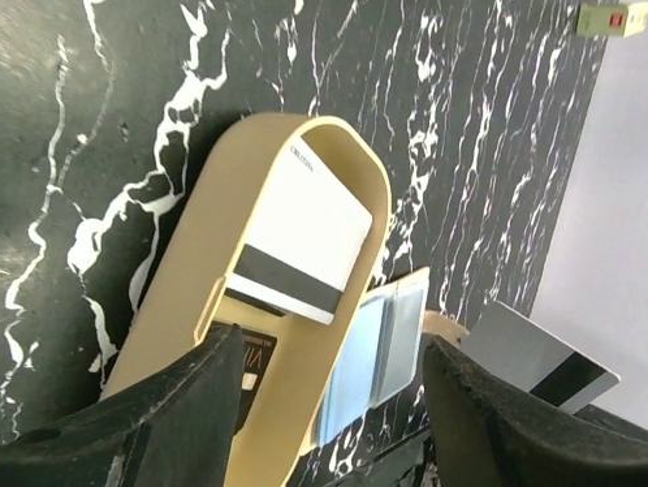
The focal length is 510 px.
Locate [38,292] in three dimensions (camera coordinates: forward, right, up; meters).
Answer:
(0.177, -0.099, -0.017)

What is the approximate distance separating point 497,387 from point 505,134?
46.0 cm

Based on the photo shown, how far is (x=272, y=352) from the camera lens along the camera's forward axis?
27.3 centimetres

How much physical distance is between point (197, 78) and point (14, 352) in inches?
4.82

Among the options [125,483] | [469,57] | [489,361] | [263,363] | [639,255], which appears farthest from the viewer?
[639,255]

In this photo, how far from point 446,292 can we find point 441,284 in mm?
19

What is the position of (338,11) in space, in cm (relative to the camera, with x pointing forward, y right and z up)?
(26.7, 0.8, 11.9)

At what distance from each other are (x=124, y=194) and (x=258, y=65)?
85mm

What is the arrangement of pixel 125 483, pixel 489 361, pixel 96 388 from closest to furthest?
pixel 125 483 < pixel 96 388 < pixel 489 361

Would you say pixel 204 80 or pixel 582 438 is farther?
pixel 204 80

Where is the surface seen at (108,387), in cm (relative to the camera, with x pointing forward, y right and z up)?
(19.6, -8.3, -5.6)

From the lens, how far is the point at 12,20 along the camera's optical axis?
15.4 cm

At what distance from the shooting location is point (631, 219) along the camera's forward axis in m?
0.76

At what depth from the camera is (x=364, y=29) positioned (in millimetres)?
288

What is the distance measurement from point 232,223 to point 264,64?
3.40 inches

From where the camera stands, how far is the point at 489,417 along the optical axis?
0.263 feet

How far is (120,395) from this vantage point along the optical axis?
9.2cm

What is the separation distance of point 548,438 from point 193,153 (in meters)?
0.18

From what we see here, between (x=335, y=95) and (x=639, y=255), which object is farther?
(x=639, y=255)

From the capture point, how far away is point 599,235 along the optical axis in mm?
786

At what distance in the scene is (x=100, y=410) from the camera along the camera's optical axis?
84 millimetres

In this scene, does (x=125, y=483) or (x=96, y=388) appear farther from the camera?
(x=96, y=388)

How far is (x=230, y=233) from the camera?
19.0 centimetres
